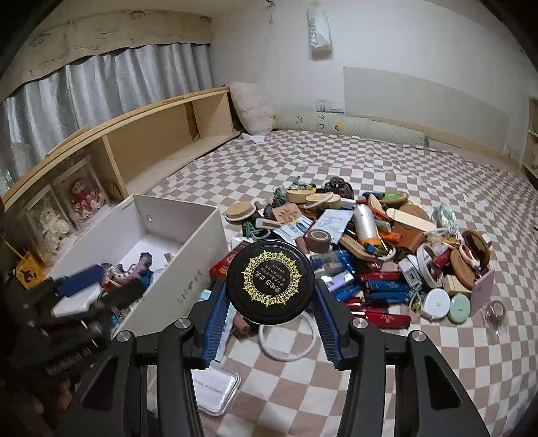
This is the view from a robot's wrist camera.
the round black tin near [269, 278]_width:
5 cm.
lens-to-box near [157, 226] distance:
45 cm.
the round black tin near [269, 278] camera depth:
11 cm.
